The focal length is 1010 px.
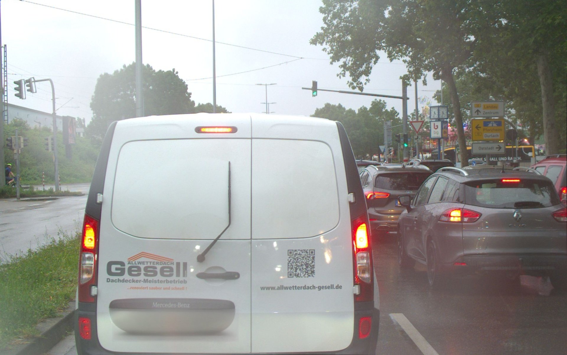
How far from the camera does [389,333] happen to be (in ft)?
18.1

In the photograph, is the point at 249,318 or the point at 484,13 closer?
the point at 249,318

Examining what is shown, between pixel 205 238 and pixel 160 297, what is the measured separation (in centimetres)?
40

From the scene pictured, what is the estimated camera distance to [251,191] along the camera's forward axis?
5.49 metres

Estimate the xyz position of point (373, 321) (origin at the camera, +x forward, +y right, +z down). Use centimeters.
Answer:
(555, 51, 80)

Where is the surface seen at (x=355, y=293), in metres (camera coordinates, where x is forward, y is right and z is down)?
(5.49, 0.40, 0.64)

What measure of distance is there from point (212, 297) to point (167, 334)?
0.31m

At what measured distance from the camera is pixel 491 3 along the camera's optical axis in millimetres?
37253

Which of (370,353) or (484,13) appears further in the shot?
(484,13)

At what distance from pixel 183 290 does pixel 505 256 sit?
6.54m

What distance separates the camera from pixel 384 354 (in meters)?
5.42

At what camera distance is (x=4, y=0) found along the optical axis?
52603 mm

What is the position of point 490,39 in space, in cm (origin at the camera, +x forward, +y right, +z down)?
(3804, 787, -500)

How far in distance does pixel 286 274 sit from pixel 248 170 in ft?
1.95

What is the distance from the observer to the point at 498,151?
43.5m

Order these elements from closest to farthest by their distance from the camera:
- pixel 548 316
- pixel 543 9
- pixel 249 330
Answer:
pixel 249 330 → pixel 548 316 → pixel 543 9

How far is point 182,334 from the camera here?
546cm

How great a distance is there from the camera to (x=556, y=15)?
94.3 feet

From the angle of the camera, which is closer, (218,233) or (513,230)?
(218,233)

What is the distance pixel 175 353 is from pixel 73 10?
1.91 meters

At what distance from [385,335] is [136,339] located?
1.35 meters

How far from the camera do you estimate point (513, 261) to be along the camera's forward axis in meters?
11.3

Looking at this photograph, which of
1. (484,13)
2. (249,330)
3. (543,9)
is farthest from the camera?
(484,13)
